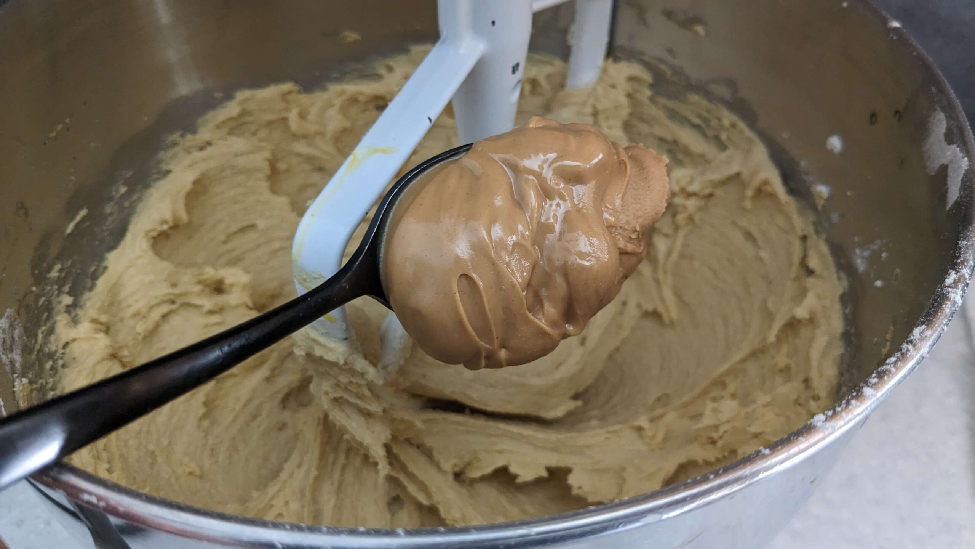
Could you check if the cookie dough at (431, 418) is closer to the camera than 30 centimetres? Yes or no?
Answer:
yes
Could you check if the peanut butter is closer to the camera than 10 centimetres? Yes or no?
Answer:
no
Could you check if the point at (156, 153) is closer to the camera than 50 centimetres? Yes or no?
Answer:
yes
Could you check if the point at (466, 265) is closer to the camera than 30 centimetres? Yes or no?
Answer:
yes
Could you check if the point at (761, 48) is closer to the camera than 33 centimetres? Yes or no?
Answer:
yes
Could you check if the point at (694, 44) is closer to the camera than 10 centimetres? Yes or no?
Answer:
no
